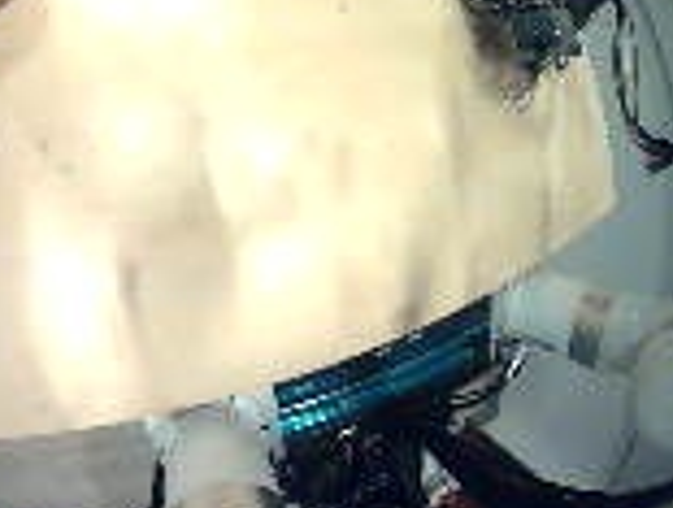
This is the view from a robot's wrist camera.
How far from the camera would you say the point at (184,80) is? Tell me briefly. -> Looks like 8.2 in.
Say the depth of the point at (128,314). Tell me briefly. -> It's about 8.4 in away.
The point at (440,275) is how far from the point at (214,423)? Tell me briefly. -> ~10.4 in
Is the point at (93,62) nearer the camera than the point at (440,275) is? Reply YES or NO. -> YES
depth of the point at (288,184)
Tell me briefly. -> The point at (288,184) sits about 10.3 in away.
Let me check the distance from the point at (71,102) to the point at (184,80). Tell me briefly. -> Roughly 3.5 in.
When you look at this picture and think about how far things are from the camera, which would you say is nearer, the point at (214,423) or the point at (71,102)? Tell me briefly. -> The point at (71,102), it seems.
